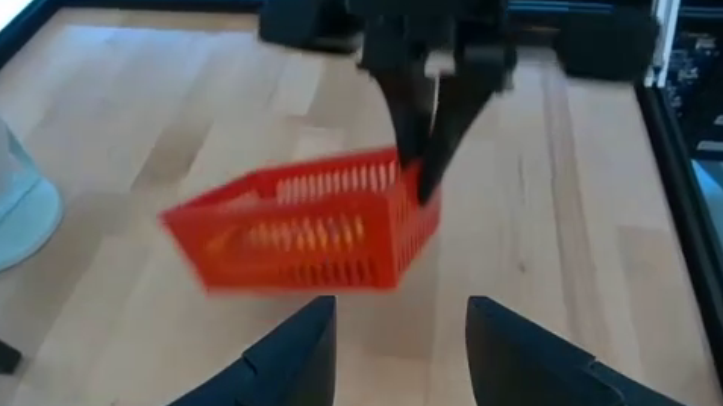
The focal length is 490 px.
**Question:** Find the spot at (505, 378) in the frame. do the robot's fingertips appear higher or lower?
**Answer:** In the frame, the robot's fingertips appear higher than the spot at (505, 378).

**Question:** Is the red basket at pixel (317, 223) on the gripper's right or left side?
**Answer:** It's left for the red basket at pixel (317, 223).

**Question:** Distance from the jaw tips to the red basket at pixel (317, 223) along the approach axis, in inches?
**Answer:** Looks like 5.3 in.

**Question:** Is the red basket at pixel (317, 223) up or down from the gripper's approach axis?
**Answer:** The gripper should go down.

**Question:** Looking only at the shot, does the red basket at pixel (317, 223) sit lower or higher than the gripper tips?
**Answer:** In the shot, the red basket at pixel (317, 223) appears higher than the gripper tips.

